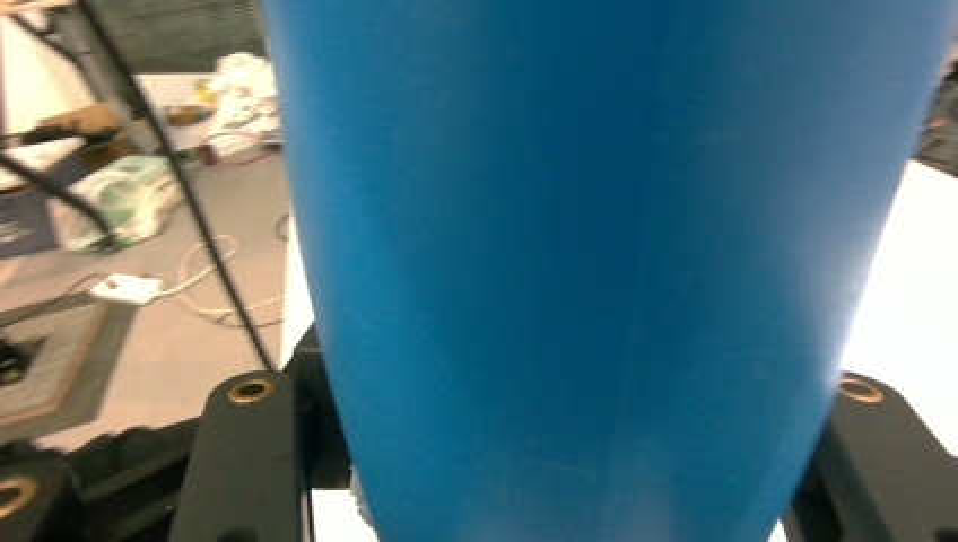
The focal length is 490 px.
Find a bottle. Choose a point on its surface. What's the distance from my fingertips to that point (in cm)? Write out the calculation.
Where the fingertips would meet: pixel (517, 299), depth ~ 11.2 cm
Bottle: pixel (611, 260), depth ~ 4.0 cm
Forward = object depth - fingertip depth = 4.0 - 11.2 = -7.2 cm
Right of the fingertips ~ 0.2 cm
Down from the fingertips ~ -0.7 cm
Distance = sqrt(forward**2 + right**2 + down**2) = sqrt((-7.2)**2 + 0.2**2 + (-0.7)**2) = 7.2 cm
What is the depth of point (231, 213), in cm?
195.9
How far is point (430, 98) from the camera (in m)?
0.037
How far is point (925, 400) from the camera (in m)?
0.255
